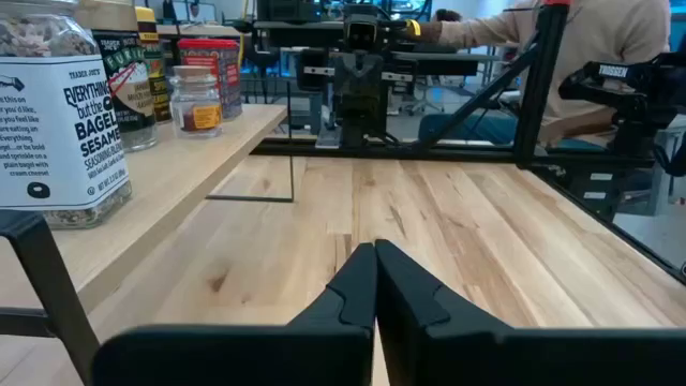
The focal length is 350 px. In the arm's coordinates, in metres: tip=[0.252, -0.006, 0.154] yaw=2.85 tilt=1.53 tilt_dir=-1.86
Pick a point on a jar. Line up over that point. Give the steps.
Jar: pixel (196, 105)
Going straight down, the gripper lands: below the picture
Offset right in the picture ≈ -0.143 m
Offset up in the picture ≈ 0.216 m
Picture right, in the arm's axes = (cos(yaw), sin(yaw)) = (cos(2.85), sin(2.85)) = (-0.958, 0.287)
Picture up, in the arm's axes = (-sin(yaw), cos(yaw)) = (-0.287, -0.958)
Move = offset right × picture right + offset up × picture up = -0.143 × (-0.958, 0.287) + 0.216 × (-0.287, -0.958) = (0.075, -0.248) m
New position = tip + move = (0.252, -0.006) + (0.075, -0.248) = (0.327, -0.254) m
Length of the move = √(0.075² + (-0.248)²) = 0.259 m
Lined up already (within 0.02 m)? 0.259 ≥ 0.02, so no
